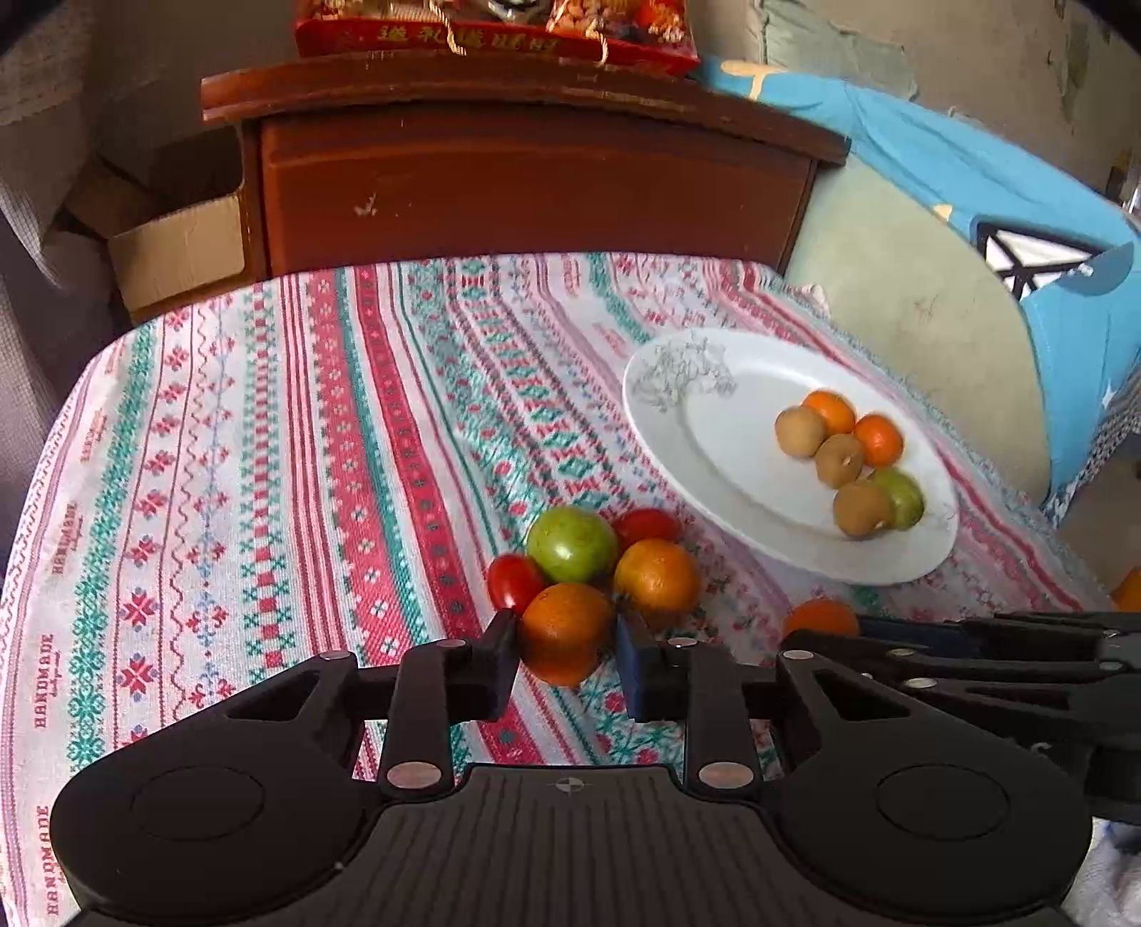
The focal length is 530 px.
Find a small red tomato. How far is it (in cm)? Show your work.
Location: (517, 577)
Endpoints: (492, 603), (532, 560)
Apparent size = sqrt((532 - 492)**2 + (603 - 560)**2) = 59 px
Real size ~ 2.0 cm
Depth = focal length * real size / apparent size = 530 * 2.0 / 59 = 18.0 cm
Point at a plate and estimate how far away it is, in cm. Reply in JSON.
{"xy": [703, 393], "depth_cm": 29.1}
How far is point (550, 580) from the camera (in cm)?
18.1
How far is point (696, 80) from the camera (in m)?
0.480
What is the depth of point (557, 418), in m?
0.254
